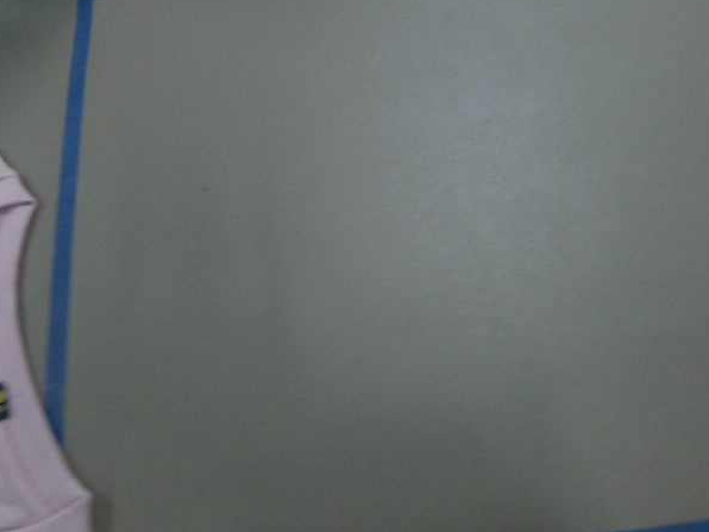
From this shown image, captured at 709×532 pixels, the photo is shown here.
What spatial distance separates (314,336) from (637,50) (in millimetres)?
232

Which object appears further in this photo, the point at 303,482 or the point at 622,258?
the point at 622,258

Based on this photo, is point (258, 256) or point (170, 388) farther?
point (258, 256)

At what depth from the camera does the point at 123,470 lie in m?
0.236

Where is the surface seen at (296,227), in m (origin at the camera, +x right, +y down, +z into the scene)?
(-0.029, -0.019, 0.273)

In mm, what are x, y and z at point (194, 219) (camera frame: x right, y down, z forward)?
(-81, -24, 281)

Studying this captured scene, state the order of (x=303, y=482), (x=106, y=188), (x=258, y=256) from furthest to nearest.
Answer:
(x=106, y=188), (x=258, y=256), (x=303, y=482)

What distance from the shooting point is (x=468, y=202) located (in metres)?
0.270

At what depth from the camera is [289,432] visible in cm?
23.6

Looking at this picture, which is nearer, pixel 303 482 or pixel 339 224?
pixel 303 482

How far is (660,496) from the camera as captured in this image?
0.213 m

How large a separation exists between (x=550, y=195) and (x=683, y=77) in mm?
103

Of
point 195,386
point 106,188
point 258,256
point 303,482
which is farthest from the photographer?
point 106,188

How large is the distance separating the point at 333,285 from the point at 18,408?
0.152m

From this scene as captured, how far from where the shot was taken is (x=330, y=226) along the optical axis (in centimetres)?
27.2

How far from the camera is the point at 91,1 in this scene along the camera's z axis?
1.139 feet

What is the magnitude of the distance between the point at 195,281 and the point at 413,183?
4.62 inches

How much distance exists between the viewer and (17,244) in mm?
283

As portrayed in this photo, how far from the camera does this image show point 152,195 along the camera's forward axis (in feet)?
0.946

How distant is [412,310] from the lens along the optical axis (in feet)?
0.826

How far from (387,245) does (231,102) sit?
12.4cm

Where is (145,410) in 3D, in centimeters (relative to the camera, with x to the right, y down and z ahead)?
(-9.3, 6.4, 24.6)

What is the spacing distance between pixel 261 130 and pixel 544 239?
0.517 feet
